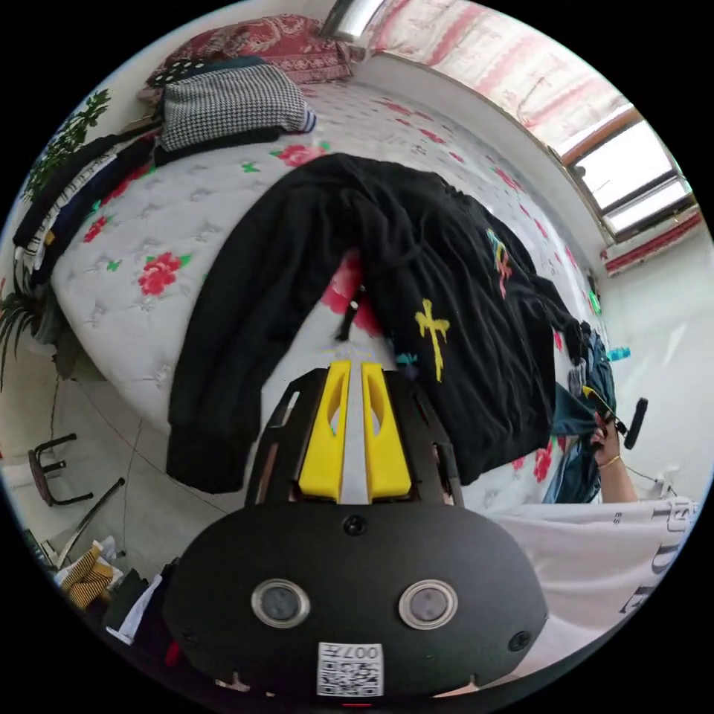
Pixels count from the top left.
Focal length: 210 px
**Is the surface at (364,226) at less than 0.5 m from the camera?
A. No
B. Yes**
B

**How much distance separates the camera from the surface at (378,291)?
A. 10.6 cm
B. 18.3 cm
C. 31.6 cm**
C

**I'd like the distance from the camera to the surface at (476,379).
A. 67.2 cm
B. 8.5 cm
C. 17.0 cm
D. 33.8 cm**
D

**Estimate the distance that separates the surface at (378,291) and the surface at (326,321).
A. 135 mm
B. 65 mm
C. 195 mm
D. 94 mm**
D

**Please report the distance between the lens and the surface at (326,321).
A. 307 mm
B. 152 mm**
A

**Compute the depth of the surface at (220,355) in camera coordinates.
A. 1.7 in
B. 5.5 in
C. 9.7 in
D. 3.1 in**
C

